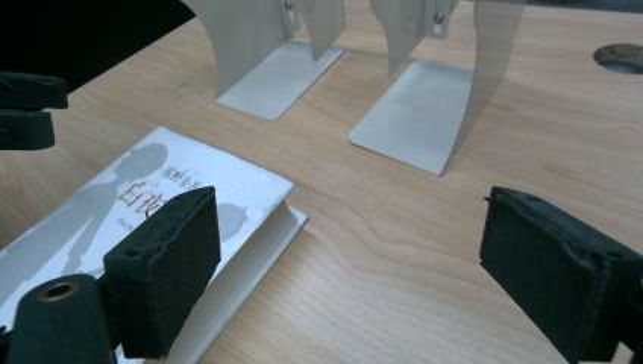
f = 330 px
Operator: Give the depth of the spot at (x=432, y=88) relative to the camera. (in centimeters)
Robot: 30.0 centimeters
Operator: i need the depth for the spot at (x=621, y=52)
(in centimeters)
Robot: 28.8 centimeters
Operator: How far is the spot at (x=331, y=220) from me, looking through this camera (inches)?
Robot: 9.1 inches
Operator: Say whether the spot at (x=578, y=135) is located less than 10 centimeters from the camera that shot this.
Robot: No
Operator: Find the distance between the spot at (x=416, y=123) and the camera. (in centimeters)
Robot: 27.5 centimeters
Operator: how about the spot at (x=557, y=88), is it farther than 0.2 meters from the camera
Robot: Yes
